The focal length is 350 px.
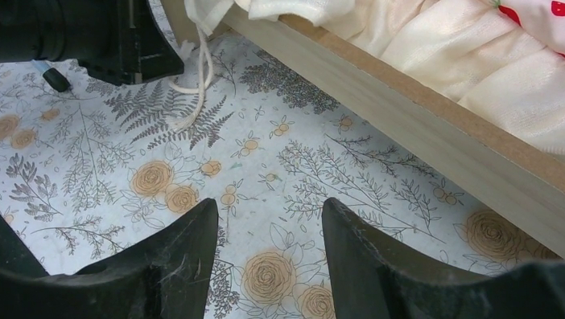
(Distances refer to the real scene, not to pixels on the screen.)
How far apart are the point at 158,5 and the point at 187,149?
0.280 metres

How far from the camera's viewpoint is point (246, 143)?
33.6 centimetres

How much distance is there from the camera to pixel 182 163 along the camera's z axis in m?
0.330

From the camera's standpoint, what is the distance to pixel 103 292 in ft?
0.164

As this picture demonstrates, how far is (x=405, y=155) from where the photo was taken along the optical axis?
31.2cm

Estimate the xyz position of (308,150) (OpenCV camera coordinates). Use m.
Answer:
(0.024, -0.008, 0.324)

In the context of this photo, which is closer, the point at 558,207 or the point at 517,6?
the point at 558,207

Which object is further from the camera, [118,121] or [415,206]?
[118,121]

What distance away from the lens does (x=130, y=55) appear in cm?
29.4

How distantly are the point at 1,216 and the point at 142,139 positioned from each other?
0.149 metres

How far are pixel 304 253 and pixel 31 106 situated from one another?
1.215 ft

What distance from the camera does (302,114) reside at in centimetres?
35.2

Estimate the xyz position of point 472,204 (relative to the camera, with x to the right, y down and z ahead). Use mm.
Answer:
(151, 36, 279)

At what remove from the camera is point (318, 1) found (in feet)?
0.697

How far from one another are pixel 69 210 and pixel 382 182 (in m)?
0.282

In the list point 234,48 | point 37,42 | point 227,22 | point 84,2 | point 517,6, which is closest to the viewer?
point 517,6

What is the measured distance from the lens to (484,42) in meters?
0.196

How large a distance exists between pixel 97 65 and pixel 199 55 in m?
0.143

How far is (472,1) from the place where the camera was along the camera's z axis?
0.201 meters

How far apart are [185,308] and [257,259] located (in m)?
0.177

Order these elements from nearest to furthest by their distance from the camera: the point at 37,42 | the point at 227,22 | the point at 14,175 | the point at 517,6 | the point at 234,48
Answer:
1. the point at 517,6
2. the point at 37,42
3. the point at 227,22
4. the point at 14,175
5. the point at 234,48

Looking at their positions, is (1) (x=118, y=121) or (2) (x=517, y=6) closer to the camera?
(2) (x=517, y=6)

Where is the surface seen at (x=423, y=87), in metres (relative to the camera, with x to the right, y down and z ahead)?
(0.077, -0.039, 0.193)
